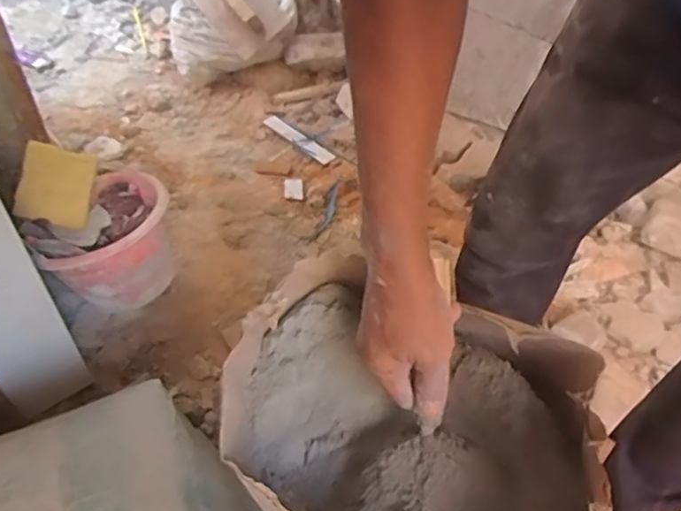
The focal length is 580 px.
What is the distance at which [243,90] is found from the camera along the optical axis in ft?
5.133

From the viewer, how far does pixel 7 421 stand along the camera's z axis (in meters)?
0.826

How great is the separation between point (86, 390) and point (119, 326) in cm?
11.8

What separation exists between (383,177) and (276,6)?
1.204m

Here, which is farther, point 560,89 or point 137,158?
point 137,158

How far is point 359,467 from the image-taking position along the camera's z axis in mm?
513

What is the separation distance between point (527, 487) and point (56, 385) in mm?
700

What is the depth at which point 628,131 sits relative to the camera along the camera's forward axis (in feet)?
1.713

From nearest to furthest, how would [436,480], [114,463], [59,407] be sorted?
[436,480] → [114,463] → [59,407]

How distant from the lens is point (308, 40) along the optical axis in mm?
1456

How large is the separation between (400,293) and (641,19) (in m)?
0.301

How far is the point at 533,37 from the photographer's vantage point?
126.3 cm

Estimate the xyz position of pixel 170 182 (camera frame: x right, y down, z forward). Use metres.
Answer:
(-0.385, -0.165, 1.334)

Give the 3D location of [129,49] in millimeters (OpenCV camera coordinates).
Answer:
(-606, -592, 1697)

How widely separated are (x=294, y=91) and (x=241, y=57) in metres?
0.157

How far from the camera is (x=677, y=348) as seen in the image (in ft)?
3.541

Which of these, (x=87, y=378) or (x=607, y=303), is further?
(x=607, y=303)

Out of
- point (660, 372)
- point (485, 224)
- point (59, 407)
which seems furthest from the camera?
point (660, 372)

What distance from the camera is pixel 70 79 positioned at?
1.597m

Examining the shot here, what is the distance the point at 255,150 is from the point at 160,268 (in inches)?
20.94

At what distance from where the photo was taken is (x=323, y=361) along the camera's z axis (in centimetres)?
53.6

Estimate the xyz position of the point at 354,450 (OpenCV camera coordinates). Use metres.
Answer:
(0.013, 0.176, 0.527)

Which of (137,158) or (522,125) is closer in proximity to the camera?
(522,125)
